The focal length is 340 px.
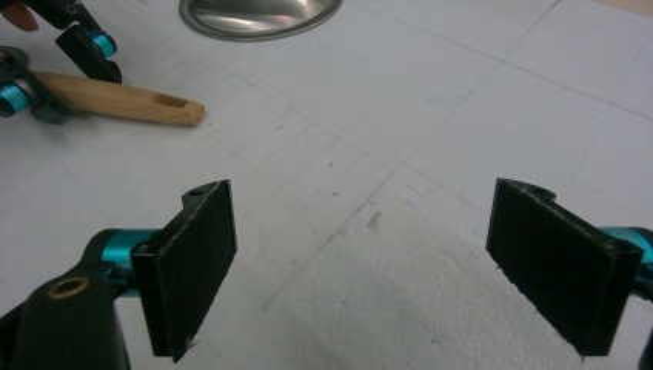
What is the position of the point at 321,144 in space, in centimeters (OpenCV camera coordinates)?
(-0.2, -2.4, 19.6)

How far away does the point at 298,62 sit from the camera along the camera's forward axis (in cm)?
24.1

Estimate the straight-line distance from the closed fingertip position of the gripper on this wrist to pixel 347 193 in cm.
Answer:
6.4

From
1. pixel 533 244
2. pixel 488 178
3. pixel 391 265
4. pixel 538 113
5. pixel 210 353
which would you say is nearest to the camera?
pixel 533 244

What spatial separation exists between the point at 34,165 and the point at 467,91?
10.50 inches

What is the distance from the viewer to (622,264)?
2.49 inches

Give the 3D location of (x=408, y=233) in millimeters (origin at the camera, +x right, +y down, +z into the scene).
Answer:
(41, 23, 163)

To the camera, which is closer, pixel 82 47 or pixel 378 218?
pixel 378 218

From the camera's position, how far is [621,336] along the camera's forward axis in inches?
5.33

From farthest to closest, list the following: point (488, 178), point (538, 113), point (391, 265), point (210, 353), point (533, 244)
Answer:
point (538, 113) → point (488, 178) → point (391, 265) → point (210, 353) → point (533, 244)

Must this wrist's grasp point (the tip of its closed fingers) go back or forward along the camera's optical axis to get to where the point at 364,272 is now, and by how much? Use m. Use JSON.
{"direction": "forward", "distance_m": 0.039}

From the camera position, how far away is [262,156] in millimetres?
191

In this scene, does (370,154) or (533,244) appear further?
(370,154)

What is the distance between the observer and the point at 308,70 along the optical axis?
0.236m

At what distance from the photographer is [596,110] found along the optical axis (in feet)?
0.692

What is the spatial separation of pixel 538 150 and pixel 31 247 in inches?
10.62

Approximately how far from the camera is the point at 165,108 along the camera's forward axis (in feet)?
0.645

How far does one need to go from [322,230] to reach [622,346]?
0.431 ft

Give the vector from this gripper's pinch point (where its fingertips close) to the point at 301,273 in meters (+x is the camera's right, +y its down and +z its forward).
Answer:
(-0.020, 0.031, 0.039)

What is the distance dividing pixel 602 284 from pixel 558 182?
136 millimetres

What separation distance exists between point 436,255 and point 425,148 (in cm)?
6.6

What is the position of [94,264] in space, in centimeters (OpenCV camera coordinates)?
(-4.7, 1.6, 6.8)

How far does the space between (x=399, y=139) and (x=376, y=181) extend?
0.034m

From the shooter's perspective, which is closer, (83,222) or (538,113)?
(83,222)

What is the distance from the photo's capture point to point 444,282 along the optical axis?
148mm

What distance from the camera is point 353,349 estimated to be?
0.436 ft

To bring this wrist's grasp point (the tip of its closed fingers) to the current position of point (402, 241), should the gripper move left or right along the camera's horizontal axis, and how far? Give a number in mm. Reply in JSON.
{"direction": "right", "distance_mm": 28}
